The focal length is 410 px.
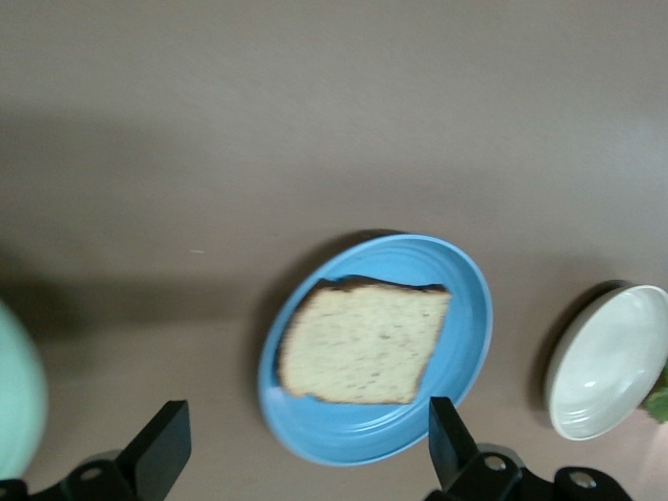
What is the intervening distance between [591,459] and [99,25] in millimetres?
714

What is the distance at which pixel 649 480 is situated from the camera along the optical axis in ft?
2.157

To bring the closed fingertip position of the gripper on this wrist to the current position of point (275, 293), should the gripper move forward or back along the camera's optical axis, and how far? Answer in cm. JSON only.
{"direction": "forward", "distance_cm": 12.2}

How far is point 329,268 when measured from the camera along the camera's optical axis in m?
0.276

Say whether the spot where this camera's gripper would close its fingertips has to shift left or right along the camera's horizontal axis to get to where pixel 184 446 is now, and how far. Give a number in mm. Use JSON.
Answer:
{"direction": "left", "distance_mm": 45}

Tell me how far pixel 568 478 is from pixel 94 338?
25.3 cm

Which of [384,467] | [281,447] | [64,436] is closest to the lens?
[64,436]

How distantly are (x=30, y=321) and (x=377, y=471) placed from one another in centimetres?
31.5

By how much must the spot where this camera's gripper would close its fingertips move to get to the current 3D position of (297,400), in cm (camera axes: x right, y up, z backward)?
(-2.0, -4.8, -14.2)

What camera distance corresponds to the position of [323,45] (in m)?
0.250

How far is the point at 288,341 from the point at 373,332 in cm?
6.6

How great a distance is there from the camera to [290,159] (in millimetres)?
263

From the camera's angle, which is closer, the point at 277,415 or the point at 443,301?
the point at 277,415

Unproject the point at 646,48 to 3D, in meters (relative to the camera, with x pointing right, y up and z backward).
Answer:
(0.279, 0.186, -0.362)

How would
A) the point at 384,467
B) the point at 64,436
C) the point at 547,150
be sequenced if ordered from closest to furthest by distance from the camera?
the point at 64,436 → the point at 547,150 → the point at 384,467

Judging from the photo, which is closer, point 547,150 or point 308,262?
point 308,262

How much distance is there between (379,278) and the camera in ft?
1.004

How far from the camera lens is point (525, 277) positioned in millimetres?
388

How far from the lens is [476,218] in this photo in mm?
341

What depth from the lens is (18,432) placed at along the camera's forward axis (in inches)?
8.95

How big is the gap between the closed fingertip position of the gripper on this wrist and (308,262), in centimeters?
13.8

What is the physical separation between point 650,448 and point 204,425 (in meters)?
0.691

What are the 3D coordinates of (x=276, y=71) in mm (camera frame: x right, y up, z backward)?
(-37, 111, -244)

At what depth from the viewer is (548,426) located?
48.6cm

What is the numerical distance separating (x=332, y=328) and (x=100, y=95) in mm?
198

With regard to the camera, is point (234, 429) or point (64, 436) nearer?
point (64, 436)

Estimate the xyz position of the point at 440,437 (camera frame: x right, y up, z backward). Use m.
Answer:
(0.034, -0.060, -0.131)
